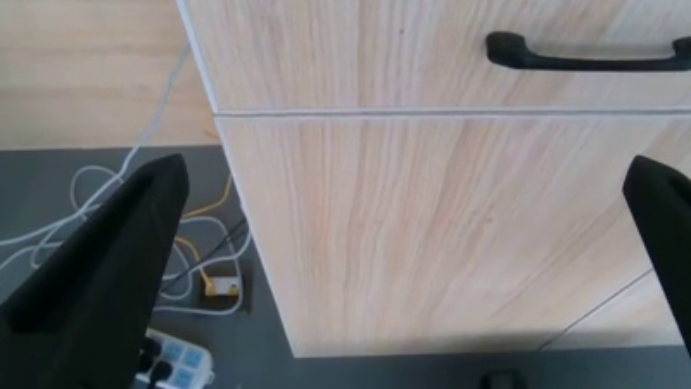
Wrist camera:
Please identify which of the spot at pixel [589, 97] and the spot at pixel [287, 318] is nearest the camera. the spot at pixel [589, 97]
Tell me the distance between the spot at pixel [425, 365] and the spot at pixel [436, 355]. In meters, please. roughly 0.027 m
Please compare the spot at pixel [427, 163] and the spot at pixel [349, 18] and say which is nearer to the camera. the spot at pixel [349, 18]
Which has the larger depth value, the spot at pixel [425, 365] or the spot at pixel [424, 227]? the spot at pixel [425, 365]
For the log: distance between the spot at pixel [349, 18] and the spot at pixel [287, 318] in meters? roughly 0.545 m
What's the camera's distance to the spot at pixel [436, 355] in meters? roughly 1.036 m
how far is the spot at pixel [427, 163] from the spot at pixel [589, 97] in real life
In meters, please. roughly 0.119 m
